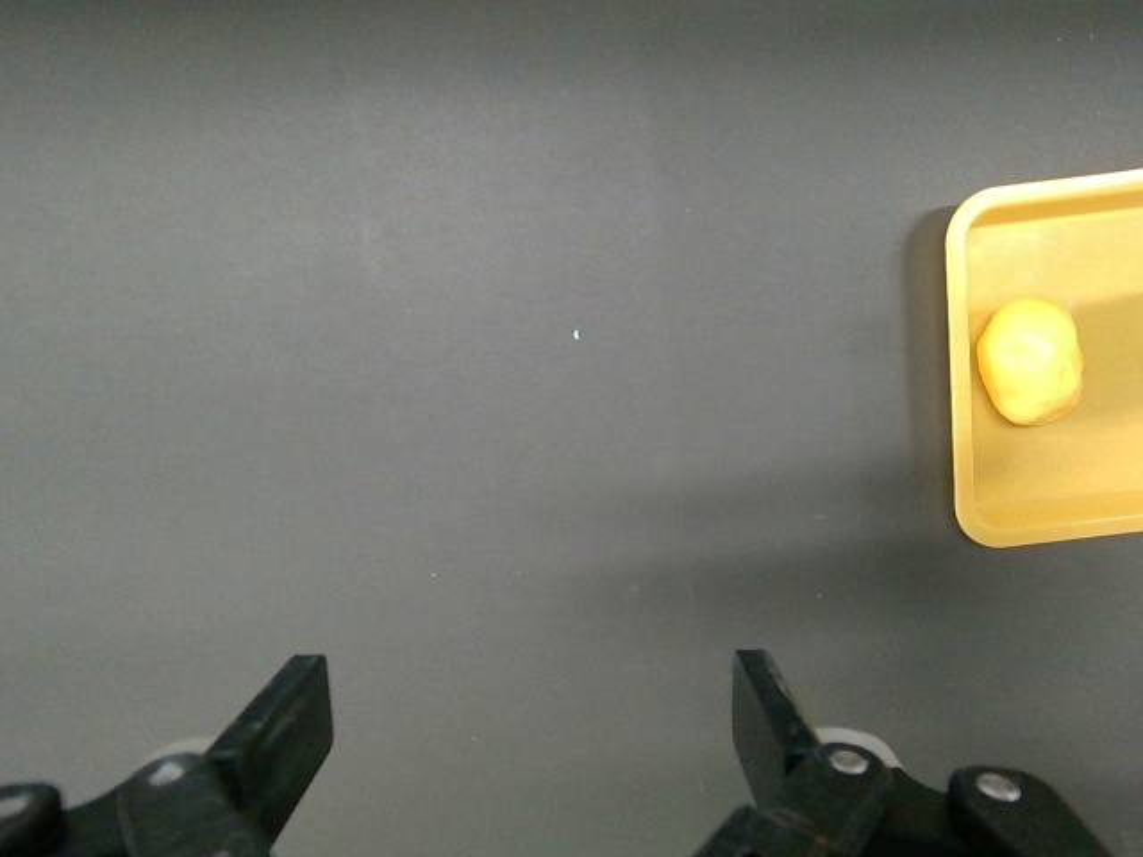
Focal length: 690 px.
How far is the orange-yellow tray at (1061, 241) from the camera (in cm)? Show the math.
True span ≈ 26.5 cm
Edges: (1044, 183), (1044, 541)
Apparent span = 541 − 183 = 358 px
Distance = focal length × true span / apparent span = 690 × 26.5 / 358 = 51.1 cm
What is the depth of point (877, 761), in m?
0.105
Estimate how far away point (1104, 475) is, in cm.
53.9
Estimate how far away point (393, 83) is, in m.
0.496
